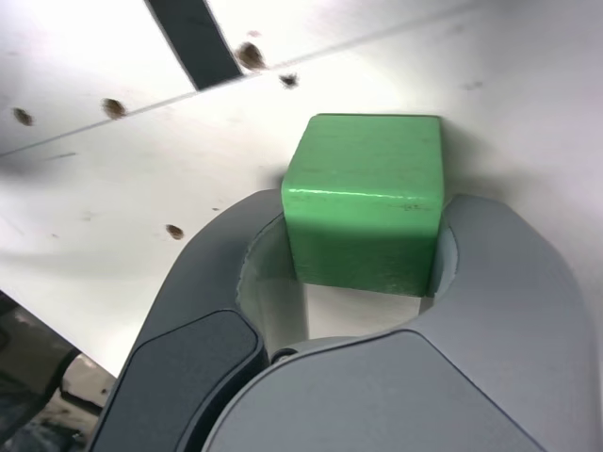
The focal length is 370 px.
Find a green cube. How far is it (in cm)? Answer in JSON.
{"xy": [363, 187], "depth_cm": 9.1}
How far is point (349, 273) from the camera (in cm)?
10.7
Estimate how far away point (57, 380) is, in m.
1.095
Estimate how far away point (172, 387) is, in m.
0.064
